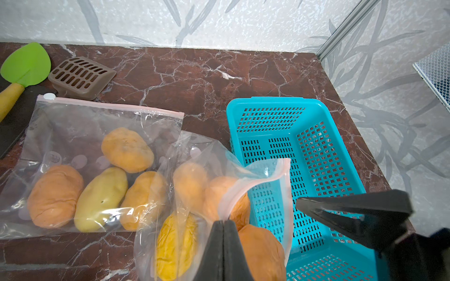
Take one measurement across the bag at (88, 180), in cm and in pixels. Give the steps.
Real span ≈ 22.2 cm
Edge pixels: (83, 231), (97, 102)
Span in the image = √((97 − 83)² + (231 − 102)²) = 130 px
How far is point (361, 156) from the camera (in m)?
0.509
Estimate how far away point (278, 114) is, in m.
0.381
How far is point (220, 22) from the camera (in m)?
0.469
